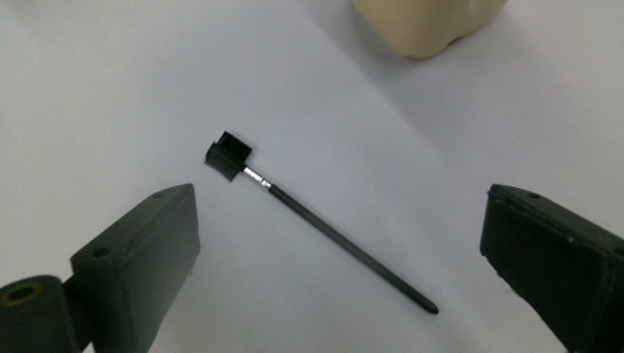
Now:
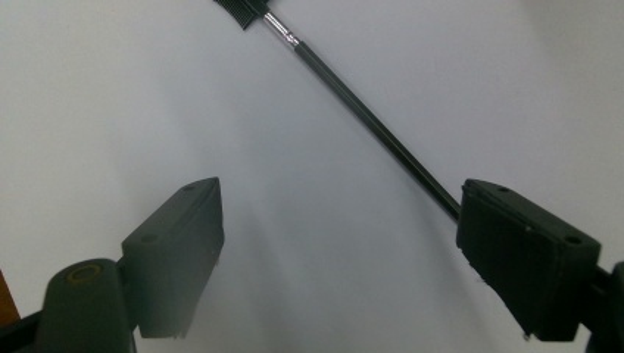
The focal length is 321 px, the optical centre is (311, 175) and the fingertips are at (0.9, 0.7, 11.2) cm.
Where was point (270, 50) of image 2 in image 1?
[249, 193]
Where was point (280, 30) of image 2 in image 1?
[256, 178]
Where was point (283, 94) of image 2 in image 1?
[264, 224]
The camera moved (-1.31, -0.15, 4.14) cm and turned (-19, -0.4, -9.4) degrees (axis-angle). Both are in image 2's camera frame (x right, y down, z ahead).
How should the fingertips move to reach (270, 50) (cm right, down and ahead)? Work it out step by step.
Same point in image 1: (249, 193)
Lens distortion: small
Corrected for the turn = (249, 193) rotated by (19, 0.4, 9.4) degrees = (256, 74)
Parallax in y = 74 − 50 = 24 px
Pixels from centre = 74 − 175 = -101 px
Depth = (focal length × move down − pixels from centre × move ahead) / parallax = (321 × (-0.15) − (-101) × 4.14) / 24 = (-48.15 − (-418.14)) / 24 = 369.99 / 24 = 15.4 cm
Right of the camera = (x − centre x) × depth / focal length = (270 − 311) × 15.4 / 321 = -2.0 cm
Down from the camera = (y − centre y) × depth / focal length = (50 − 175) × 15.4 / 321 = -6.0 cm
Offset = (right, down, depth) − fingertips = (-2.0, -6.0, 15.4) − (0.9, 0.7, 11.2) = (-2.9, -6.7, 4.2) cm
Is that point where the fingertips would close? no
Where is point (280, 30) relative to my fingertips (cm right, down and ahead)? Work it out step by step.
Same point in image 1: (256, 178)
Lens distortion: small
Corrected for the turn = (256, 178) rotated by (19, 0.4, 9.4) degrees = (265, 59)
Parallax in y = 59 − 30 = 29 px
Pixels from centre = 59 − 175 = -116 px
Depth = (focal length × move down − pixels from centre × move ahead) / parallax = (321 × (-0.15) − (-116) × 4.14) / 29 = (-48.15 − (-480.24)) / 29 = 432.09 / 29 = 14.9 cm
Right of the camera = (x − centre x) × depth / focal length = (280 − 311) × 14.9 / 321 = -1.4 cm
Down from the camera = (y − centre y) × depth / focal length = (30 − 175) × 14.9 / 321 = -6.7 cm
Offset = (right, down, depth) − fingertips = (-1.4, -6.7, 14.9) − (0.9, 0.7, 11.2) = (-2.3, -7.4, 3.7) cm
Is that point where the fingertips would close? no
